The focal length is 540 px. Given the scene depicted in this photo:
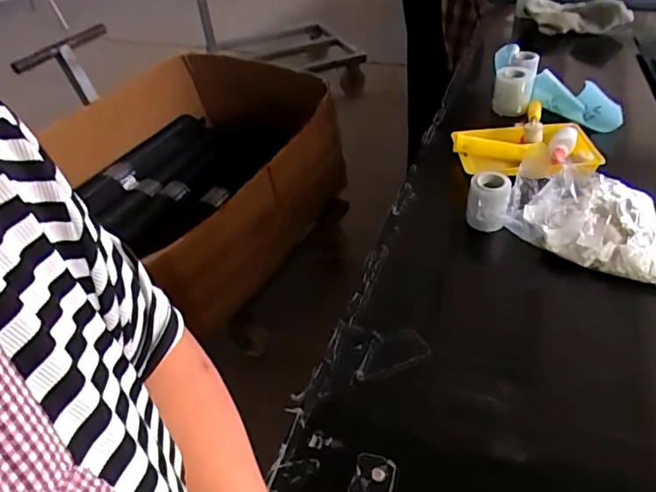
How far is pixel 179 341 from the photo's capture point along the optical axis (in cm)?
40.5

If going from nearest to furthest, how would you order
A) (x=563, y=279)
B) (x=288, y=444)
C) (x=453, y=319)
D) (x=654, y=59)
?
(x=288, y=444), (x=563, y=279), (x=453, y=319), (x=654, y=59)

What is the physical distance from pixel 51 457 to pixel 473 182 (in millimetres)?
605

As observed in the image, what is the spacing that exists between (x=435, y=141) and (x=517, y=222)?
25.9 centimetres

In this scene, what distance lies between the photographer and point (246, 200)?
1.39 metres

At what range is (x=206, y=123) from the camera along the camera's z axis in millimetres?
2157

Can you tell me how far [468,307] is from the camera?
79.3 cm

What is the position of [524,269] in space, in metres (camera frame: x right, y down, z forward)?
(0.264, 0.031, 0.719)

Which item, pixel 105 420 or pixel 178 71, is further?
pixel 178 71

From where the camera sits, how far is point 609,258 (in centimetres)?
63.6

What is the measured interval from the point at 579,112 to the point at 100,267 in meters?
0.85

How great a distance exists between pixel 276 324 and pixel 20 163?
1.45 m

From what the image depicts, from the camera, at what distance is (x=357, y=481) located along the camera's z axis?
1.585ft

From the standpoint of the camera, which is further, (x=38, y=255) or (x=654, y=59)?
(x=654, y=59)

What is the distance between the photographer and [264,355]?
1681 millimetres

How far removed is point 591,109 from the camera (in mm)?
913

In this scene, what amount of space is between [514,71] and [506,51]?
4.22 inches

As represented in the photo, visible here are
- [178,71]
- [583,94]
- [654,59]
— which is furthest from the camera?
[178,71]

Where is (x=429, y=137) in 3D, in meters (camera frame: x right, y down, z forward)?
(0.172, -0.183, 0.912)

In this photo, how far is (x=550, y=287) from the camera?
0.71 m

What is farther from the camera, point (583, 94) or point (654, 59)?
point (654, 59)

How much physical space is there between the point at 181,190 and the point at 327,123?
0.52 metres

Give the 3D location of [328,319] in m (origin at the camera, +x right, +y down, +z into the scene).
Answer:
(0.003, 0.232, 1.711)
